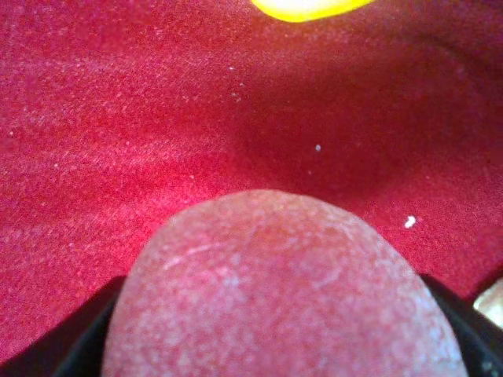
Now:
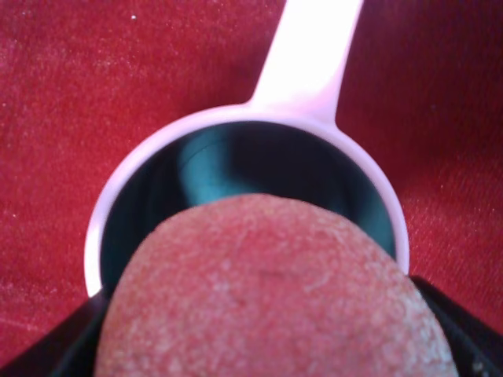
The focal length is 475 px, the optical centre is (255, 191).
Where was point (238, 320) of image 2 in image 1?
moved
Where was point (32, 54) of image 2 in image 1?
out of view
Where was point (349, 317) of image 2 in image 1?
moved
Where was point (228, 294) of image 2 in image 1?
moved
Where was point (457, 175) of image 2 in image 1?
out of view
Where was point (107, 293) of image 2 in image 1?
on the gripper
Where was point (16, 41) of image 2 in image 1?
out of view
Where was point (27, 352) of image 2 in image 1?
on the gripper
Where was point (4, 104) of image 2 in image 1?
out of view
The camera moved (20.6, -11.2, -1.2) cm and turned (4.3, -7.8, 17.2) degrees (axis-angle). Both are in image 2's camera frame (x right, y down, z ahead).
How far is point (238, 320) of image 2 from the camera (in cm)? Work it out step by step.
Same point in image 1: it moved, so can't triangulate
Depth by eye ≈ 7.7 cm
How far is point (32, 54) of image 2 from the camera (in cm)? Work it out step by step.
Same point in image 1: out of view, so can't triangulate
Depth by eye ≈ 16.7 cm
